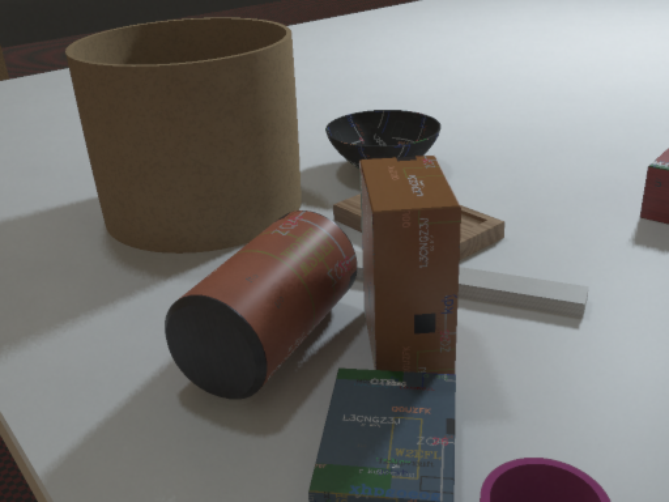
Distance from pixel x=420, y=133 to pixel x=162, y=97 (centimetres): 28.8
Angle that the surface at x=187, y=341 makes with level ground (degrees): 90
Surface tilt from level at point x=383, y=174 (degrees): 0
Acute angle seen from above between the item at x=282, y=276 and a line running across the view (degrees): 64
